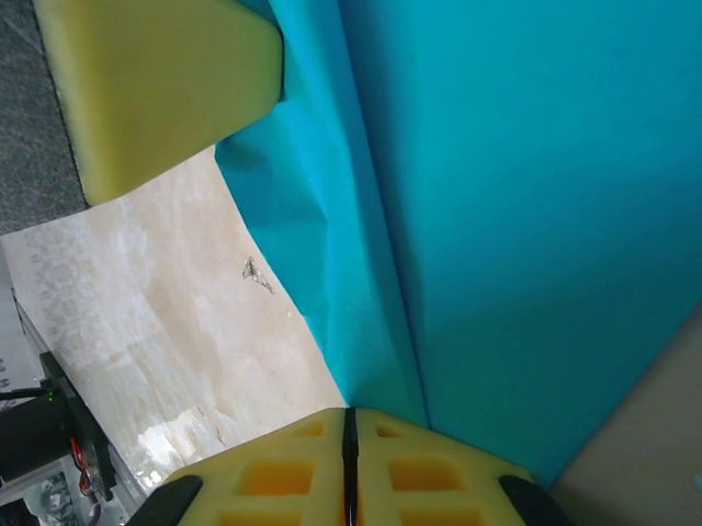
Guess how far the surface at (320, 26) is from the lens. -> 66 mm.
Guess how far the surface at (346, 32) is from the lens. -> 66 mm.
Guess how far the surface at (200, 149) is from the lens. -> 72 mm.
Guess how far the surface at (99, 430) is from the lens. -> 362 mm.
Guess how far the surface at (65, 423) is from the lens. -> 393 mm.
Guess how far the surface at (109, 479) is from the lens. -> 361 mm.
